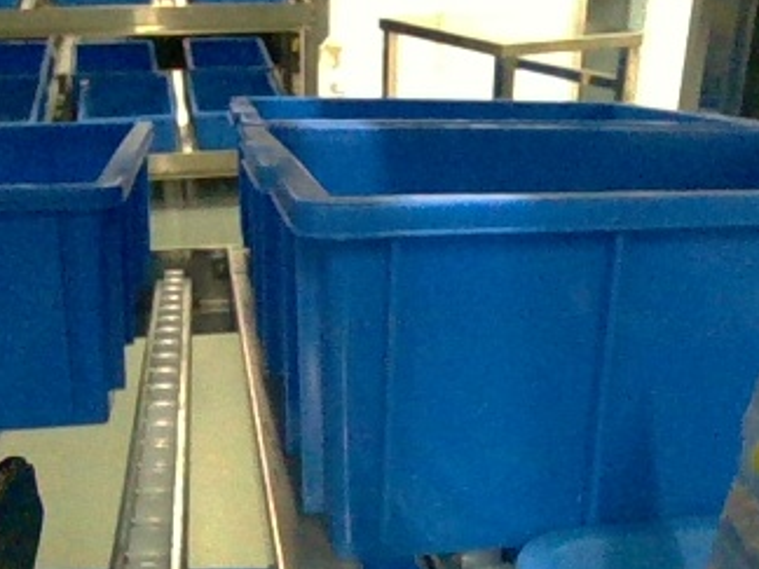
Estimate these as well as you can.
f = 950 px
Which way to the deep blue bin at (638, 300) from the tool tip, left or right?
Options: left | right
right
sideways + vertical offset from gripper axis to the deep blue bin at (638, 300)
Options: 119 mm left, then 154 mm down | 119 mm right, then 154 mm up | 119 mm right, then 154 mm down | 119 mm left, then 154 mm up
119 mm right, then 154 mm down
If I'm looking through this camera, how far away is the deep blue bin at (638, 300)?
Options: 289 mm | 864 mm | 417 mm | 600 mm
417 mm
